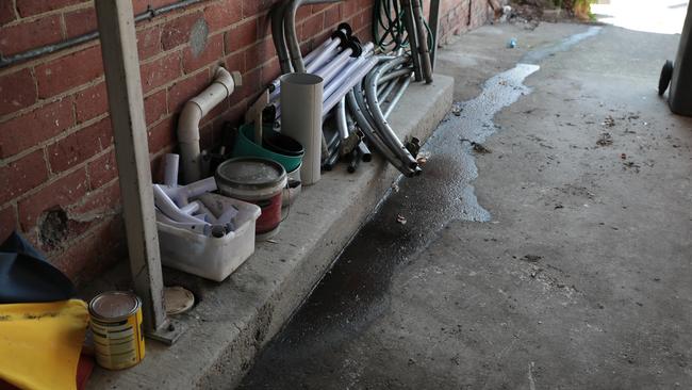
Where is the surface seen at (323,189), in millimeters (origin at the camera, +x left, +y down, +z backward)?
(100, -26, -2922)

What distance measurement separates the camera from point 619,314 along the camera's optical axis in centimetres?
249

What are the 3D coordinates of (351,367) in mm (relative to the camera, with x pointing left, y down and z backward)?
(-19, 566, -2193)

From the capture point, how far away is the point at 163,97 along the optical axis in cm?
243

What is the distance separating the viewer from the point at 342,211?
9.13 feet

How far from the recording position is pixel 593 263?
281 centimetres

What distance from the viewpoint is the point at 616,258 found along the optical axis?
285 cm

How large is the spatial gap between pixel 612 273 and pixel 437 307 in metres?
0.80

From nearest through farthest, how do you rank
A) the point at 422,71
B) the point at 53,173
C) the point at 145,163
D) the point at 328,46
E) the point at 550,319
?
the point at 145,163
the point at 53,173
the point at 550,319
the point at 328,46
the point at 422,71

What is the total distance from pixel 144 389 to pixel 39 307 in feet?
1.21

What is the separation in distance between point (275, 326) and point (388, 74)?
2191 millimetres

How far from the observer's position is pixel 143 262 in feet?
5.90

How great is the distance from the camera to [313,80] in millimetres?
2867

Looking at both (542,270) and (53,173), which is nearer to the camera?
(53,173)

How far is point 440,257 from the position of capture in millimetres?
2840

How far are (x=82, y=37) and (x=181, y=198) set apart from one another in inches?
26.8

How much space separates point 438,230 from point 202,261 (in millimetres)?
1229

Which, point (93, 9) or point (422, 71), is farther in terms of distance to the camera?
point (422, 71)

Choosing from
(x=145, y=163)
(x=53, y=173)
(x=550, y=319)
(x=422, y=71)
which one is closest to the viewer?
(x=145, y=163)

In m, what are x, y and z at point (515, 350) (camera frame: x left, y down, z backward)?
(-0.58, 0.53, -2.29)

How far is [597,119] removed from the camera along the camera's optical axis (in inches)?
173

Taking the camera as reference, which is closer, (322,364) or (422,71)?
(322,364)

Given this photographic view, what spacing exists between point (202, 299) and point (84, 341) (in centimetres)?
40
